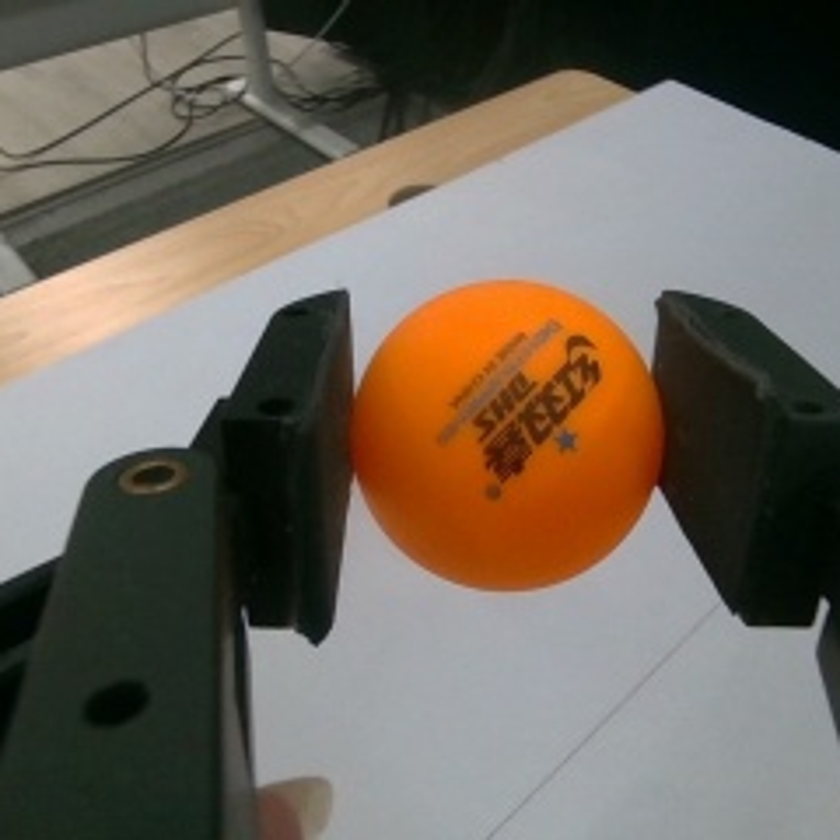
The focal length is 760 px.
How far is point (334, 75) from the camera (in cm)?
219.5
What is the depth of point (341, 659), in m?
0.276
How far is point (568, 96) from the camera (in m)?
0.648
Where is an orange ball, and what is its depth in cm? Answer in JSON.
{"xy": [509, 407], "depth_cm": 10.0}
